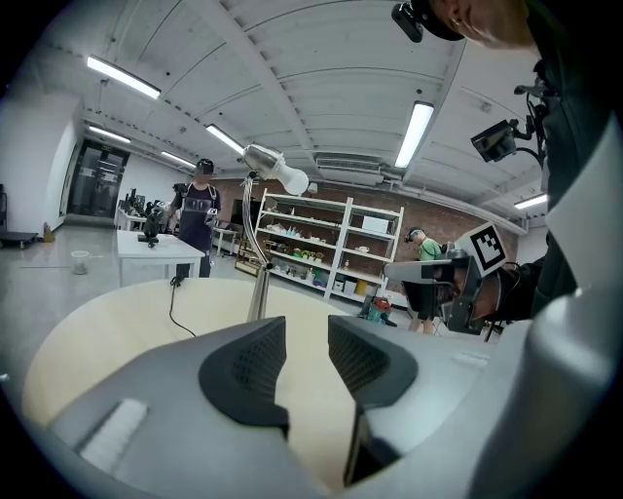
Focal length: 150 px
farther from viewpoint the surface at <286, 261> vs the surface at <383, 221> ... The surface at <286, 261>.
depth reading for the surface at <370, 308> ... 2.0 m.
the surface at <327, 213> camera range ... 3.6 m.
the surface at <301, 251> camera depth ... 3.4 m.
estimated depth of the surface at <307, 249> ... 3.6 m.
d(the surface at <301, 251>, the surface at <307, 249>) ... 0.3 m.
